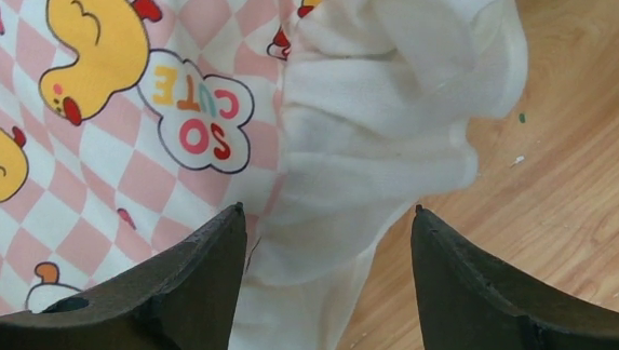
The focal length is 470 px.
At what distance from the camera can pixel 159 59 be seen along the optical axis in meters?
0.130

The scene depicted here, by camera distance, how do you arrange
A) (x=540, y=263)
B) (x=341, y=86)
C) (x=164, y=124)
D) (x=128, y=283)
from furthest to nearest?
(x=540, y=263), (x=341, y=86), (x=164, y=124), (x=128, y=283)

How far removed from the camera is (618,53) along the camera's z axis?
0.880 feet

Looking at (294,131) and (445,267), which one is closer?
(445,267)

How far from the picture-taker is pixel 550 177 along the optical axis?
0.885ft

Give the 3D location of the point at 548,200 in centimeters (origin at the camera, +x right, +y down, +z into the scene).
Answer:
(14.1, 1.5, 26.9)

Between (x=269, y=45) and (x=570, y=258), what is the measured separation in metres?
0.216

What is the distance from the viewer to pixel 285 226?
0.560 feet

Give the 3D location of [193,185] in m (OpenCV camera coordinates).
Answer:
(-0.035, 0.003, 0.145)

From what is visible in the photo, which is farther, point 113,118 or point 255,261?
point 255,261

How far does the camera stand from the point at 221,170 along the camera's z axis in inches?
5.68

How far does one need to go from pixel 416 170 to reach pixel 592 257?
0.513 feet

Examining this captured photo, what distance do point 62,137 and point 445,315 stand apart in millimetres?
129

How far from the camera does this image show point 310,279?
7.29 inches

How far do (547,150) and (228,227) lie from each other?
22.1 centimetres

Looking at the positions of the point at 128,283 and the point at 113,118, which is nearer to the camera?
the point at 128,283

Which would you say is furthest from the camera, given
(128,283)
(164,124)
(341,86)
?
(341,86)

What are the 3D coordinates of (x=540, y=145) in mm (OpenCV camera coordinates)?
(139, -18, 272)

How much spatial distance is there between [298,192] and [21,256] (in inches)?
4.34

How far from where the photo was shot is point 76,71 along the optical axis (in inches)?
5.55

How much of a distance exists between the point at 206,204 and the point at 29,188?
0.078 m

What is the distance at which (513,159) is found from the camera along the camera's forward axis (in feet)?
0.900

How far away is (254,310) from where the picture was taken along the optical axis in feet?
0.585
